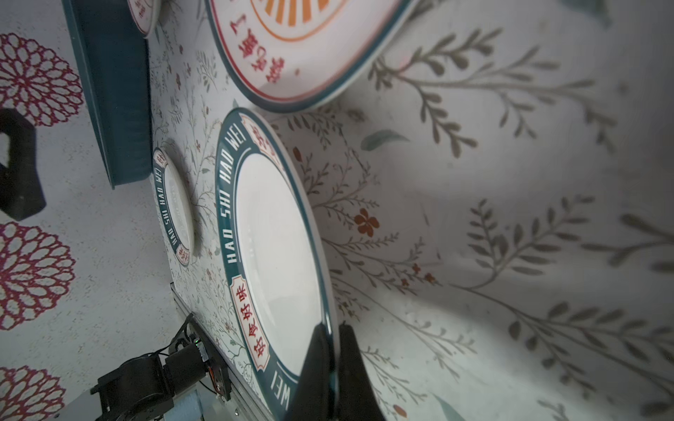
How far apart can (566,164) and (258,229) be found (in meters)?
0.170

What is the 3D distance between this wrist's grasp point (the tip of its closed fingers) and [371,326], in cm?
4.5

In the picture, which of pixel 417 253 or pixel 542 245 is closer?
pixel 542 245

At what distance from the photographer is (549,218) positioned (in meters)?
0.070

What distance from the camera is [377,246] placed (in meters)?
0.118

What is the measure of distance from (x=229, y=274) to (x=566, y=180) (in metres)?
0.229

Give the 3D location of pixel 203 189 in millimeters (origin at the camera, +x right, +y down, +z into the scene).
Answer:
(-166, -18, 297)

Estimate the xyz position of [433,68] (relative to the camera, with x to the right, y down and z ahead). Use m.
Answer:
(0.035, -0.046, 0.084)

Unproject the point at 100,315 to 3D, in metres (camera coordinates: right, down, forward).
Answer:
(-0.577, 0.255, 0.577)

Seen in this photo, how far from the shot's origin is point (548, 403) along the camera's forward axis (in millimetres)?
79

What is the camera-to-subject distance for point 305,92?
0.358 feet

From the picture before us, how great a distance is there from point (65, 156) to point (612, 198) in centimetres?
82.9

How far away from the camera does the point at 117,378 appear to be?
1.188 feet

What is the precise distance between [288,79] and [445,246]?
0.108 m

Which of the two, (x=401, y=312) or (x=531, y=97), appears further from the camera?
(x=401, y=312)

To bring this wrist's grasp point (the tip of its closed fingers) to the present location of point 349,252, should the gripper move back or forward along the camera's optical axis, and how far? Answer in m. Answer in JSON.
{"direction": "forward", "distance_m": 0.038}

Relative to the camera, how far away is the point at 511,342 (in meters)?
0.084

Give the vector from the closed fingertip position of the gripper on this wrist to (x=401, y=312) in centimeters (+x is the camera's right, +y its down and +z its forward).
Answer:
(3.4, -0.1, 2.1)

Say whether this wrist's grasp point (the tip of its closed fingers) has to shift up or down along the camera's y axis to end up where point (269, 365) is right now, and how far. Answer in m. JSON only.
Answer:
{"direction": "down", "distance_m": 0.059}

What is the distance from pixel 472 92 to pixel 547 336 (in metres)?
0.078

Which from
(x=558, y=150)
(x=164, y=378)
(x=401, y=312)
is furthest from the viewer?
(x=164, y=378)

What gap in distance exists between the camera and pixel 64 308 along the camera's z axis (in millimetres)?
535

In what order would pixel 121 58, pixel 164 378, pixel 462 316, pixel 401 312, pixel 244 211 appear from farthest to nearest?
1. pixel 164 378
2. pixel 121 58
3. pixel 244 211
4. pixel 401 312
5. pixel 462 316

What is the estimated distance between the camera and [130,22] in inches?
12.54

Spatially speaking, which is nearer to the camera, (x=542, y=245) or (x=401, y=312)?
(x=542, y=245)

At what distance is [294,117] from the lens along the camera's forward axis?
0.145 m
